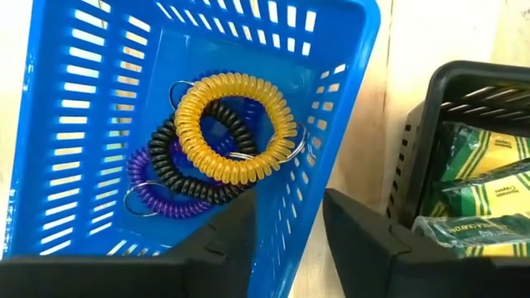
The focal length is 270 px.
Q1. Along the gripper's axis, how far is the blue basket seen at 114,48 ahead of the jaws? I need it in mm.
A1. Approx. 37 millimetres.

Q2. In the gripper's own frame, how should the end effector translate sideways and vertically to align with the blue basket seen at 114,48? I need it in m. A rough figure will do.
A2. The gripper should go 0.08 metres left and 0.06 metres up.

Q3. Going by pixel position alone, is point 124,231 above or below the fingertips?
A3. Point 124,231 appears below the fingertips in the image.

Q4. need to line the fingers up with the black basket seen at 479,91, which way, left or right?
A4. Going by the photo, right.

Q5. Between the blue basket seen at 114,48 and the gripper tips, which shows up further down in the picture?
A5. In the picture, the gripper tips appear further down.

